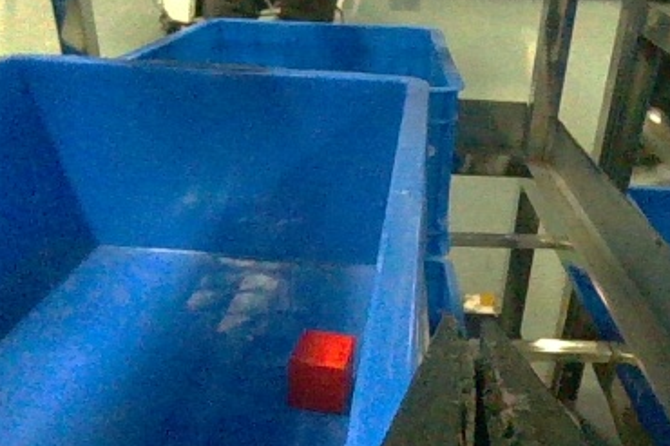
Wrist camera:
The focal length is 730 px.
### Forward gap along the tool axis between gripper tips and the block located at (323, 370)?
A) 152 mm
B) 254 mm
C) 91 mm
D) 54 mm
B

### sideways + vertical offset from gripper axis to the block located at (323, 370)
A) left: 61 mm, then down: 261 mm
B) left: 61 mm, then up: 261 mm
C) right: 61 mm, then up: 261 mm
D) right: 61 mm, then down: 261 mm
A

